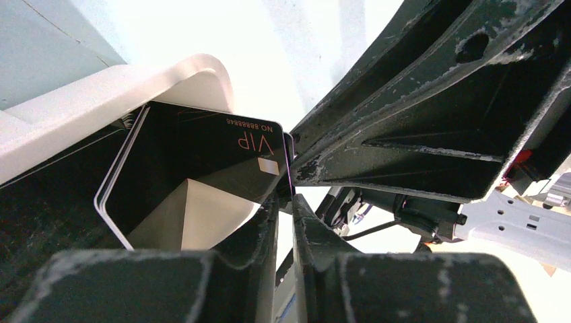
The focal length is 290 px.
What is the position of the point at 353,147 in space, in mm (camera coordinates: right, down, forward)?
(26, -6, 116)

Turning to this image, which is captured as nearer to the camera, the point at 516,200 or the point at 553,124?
the point at 553,124

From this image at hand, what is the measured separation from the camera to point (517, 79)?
0.092 m

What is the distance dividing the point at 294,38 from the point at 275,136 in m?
0.145

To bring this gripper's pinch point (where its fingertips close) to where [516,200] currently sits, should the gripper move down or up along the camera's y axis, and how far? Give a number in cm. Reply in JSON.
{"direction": "down", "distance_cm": 2.5}

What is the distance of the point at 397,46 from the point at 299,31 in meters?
0.151

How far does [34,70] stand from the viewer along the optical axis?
119 millimetres

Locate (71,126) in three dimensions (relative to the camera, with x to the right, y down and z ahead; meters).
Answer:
(-0.060, -0.010, 0.080)

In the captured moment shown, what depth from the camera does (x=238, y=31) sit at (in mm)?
194

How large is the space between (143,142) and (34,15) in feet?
0.205

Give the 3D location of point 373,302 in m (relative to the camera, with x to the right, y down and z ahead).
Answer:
(0.009, 0.015, 0.030)

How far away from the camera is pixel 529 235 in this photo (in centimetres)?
30.9

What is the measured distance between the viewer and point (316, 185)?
12.8cm

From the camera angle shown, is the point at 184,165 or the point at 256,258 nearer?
the point at 256,258

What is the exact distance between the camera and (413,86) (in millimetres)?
95

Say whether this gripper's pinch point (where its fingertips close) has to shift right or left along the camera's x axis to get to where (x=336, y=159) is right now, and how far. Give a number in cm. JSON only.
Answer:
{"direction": "right", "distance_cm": 2.2}

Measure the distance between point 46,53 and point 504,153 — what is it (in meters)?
0.184

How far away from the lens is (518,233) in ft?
1.029

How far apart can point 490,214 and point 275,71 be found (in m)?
0.295

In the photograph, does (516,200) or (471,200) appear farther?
(516,200)

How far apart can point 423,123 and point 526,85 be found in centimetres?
3.2

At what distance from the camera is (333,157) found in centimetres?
11.8

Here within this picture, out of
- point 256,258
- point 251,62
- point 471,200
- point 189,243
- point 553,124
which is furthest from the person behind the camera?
point 251,62

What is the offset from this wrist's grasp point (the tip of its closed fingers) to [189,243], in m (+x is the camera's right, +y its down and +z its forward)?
(-0.051, 0.024, 0.005)

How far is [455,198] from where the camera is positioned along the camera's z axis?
0.119m

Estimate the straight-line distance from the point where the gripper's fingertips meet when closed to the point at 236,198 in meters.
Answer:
0.031

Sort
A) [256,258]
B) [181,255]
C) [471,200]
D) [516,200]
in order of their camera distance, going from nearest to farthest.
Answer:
[181,255]
[256,258]
[471,200]
[516,200]
